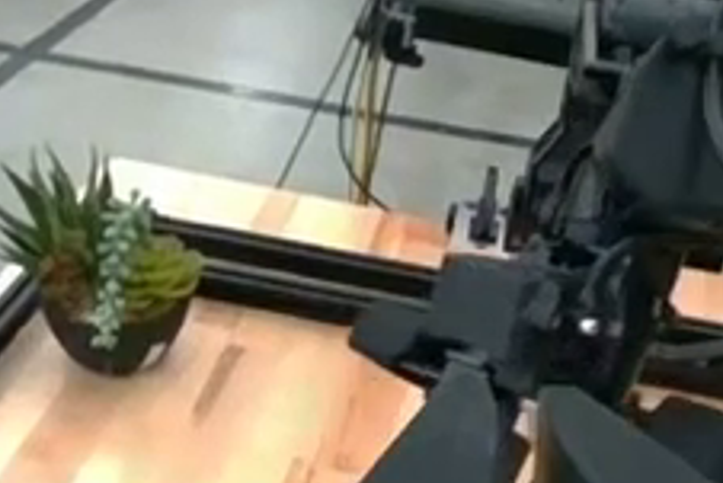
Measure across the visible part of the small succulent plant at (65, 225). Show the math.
Physical size ≈ 13.6 cm
Opposite edges: (6, 169), (157, 311)
Size in pixels = sqrt((157 - 6)^2 + (311 - 169)^2) = 207 px
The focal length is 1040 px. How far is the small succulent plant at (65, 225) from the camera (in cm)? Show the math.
Depth = focal length * physical size / size in pixels = 1040 * 13.6 / 207 = 68.3 cm
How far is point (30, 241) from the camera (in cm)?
66.8
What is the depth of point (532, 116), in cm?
321.8
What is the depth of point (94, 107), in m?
2.887
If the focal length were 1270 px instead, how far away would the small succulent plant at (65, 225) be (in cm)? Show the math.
Depth = focal length * physical size / size in pixels = 1270 * 13.6 / 207 = 83.4 cm
